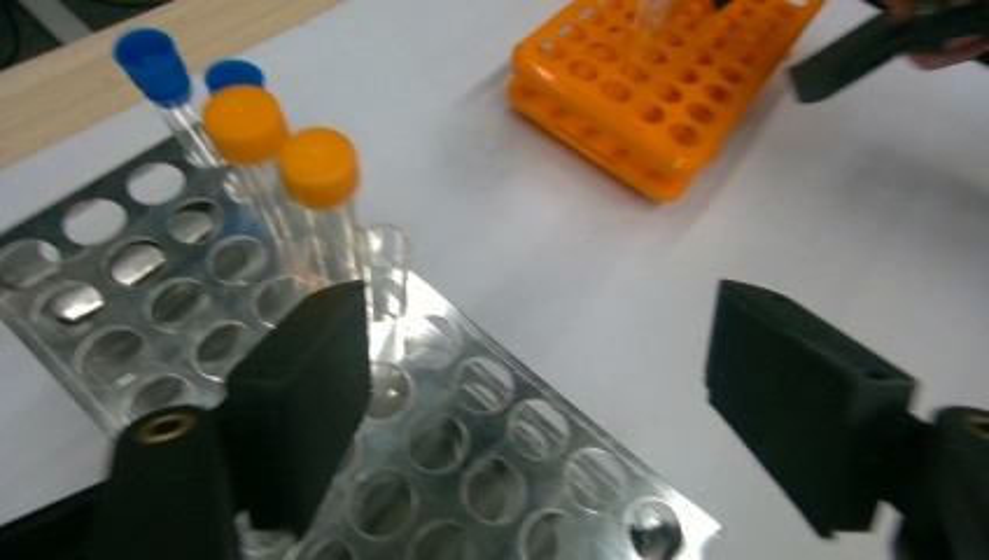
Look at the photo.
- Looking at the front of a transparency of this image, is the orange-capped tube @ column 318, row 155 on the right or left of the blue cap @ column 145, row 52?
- right
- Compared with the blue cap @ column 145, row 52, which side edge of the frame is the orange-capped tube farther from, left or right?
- left
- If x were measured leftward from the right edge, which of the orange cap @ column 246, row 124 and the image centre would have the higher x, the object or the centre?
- the object
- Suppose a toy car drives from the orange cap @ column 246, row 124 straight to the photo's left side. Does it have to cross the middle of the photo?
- no
